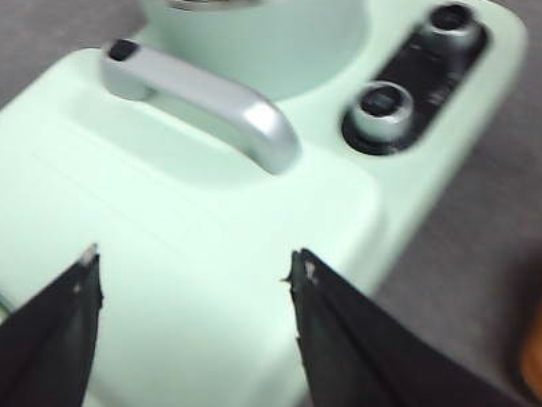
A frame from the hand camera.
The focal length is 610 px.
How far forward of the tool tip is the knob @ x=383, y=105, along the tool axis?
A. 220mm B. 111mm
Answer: A
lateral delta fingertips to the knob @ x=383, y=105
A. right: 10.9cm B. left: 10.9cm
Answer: A
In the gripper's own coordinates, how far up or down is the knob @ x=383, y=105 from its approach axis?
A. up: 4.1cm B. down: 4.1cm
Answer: B
